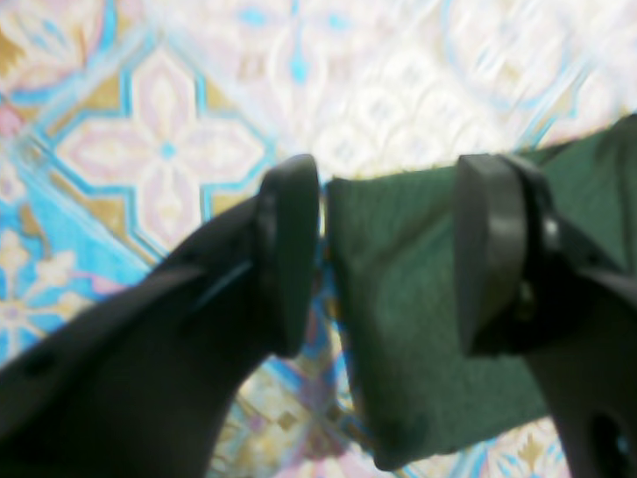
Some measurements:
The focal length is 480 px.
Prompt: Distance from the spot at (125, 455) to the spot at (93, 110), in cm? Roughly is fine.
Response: 19 centimeters

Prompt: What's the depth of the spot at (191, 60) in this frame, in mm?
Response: 231 millimeters

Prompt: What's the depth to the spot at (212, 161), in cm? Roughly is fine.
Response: 23 centimeters

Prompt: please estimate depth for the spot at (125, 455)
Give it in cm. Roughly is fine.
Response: 7 centimeters

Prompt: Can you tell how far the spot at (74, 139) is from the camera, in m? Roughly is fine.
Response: 0.23 meters

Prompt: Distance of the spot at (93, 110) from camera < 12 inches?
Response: Yes

